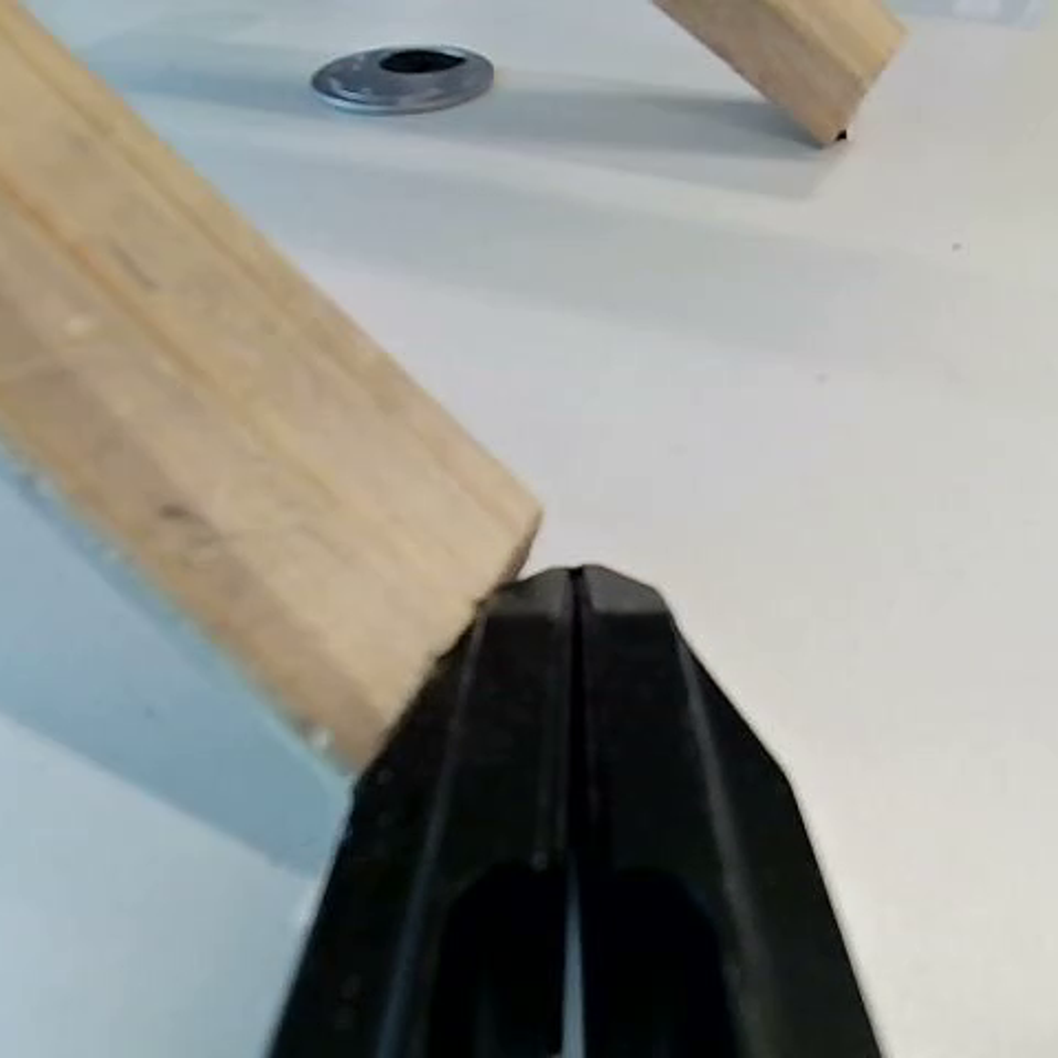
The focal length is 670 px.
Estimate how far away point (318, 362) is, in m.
0.10
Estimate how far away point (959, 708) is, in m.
0.09
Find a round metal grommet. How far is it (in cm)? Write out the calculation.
Position in the image: (404, 82)
Edges: (311, 80), (492, 80)
Size in pixels = 492 - 311 = 181 px
True size: about 6.4 cm
Depth = focal length * true size / size in pixels = 670 * 6.4 / 181 = 23.7 cm
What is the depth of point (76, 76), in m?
0.10
